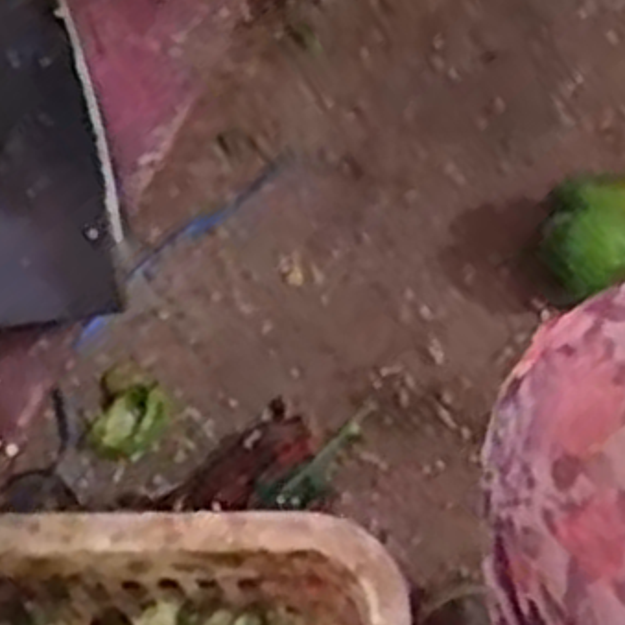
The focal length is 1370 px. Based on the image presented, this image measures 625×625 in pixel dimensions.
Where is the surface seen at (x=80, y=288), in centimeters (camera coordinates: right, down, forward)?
(-9.5, -1.0, 56.8)

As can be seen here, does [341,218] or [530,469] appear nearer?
[530,469]

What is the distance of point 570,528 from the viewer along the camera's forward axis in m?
0.383

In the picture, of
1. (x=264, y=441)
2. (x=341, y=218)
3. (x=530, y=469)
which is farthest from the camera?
(x=341, y=218)

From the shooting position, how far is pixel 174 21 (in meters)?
0.641

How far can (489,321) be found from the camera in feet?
2.989

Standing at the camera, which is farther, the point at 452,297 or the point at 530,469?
the point at 452,297

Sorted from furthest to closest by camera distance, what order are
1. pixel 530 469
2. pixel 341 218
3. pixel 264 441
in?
pixel 341 218
pixel 264 441
pixel 530 469

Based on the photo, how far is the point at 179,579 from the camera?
57.9cm

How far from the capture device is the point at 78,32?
2.094ft

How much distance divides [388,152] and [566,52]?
0.168 metres

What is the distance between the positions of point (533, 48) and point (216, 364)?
0.352 m

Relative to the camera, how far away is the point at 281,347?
35.87 inches

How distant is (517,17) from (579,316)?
2.217 feet

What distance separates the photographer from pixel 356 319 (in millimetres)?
923

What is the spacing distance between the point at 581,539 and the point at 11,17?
1.244 ft

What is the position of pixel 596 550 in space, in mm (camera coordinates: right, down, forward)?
(79, 66, 378)

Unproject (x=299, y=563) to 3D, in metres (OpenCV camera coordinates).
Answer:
(-0.005, 0.100, 0.549)

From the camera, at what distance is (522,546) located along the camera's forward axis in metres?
0.399

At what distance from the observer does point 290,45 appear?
1029 mm

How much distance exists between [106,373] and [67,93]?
31.8 centimetres

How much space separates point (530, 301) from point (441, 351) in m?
0.075
